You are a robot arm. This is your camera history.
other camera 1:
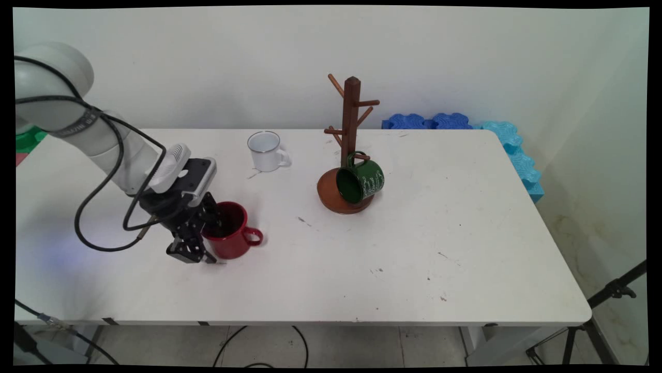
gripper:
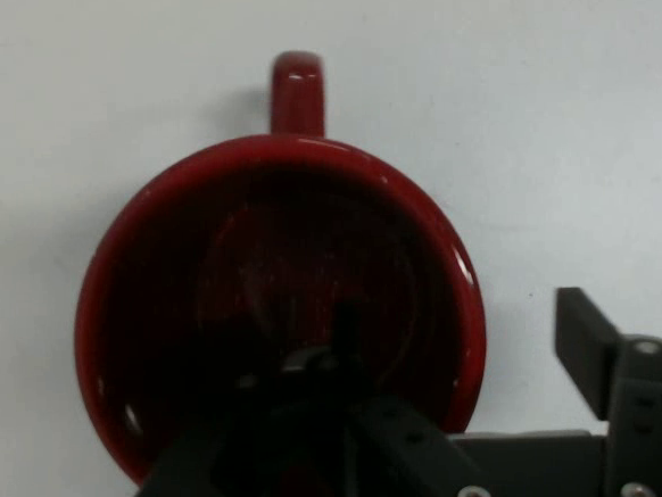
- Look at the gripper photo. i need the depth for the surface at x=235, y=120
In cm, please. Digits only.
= 22.5
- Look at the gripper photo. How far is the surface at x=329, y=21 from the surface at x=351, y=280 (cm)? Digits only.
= 8.4
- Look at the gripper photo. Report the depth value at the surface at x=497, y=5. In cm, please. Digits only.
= 22.3
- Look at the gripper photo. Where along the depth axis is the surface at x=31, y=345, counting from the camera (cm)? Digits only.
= 22.7
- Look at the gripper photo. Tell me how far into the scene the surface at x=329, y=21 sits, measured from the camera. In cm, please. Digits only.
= 22.4
